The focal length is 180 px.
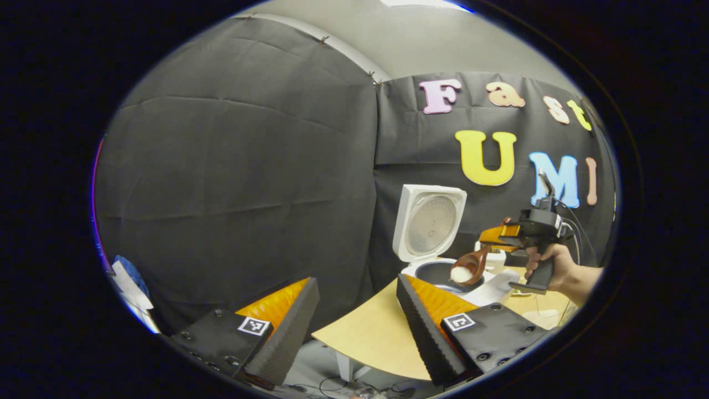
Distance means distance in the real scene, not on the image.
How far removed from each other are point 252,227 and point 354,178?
0.637 metres

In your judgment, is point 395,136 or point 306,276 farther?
point 395,136

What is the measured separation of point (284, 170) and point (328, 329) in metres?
0.638

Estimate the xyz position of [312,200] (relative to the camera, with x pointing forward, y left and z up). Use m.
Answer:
(0.793, 0.194, 0.008)

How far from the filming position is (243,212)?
0.540m

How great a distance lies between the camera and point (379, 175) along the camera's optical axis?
44.37 inches

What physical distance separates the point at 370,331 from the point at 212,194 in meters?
0.639

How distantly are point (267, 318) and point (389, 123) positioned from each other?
4.261ft

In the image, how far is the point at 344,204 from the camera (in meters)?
0.961

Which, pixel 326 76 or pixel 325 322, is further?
pixel 325 322

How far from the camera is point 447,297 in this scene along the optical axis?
9.4 cm

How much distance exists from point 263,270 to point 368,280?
853mm

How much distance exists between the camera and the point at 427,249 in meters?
0.568

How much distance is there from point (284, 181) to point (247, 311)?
2.141 ft

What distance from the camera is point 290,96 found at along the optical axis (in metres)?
0.613

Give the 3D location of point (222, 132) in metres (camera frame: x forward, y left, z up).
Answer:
(0.430, 0.449, 0.269)

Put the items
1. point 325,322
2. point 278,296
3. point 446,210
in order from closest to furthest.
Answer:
point 278,296
point 446,210
point 325,322

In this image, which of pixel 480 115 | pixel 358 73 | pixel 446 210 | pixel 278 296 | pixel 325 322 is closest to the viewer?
pixel 278 296

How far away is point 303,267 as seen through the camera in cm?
76.2

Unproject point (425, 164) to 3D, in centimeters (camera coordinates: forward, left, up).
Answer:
(95.1, -40.7, 24.5)

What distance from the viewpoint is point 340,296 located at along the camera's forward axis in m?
0.972

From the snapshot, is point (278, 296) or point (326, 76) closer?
point (278, 296)

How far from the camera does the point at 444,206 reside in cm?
52.2
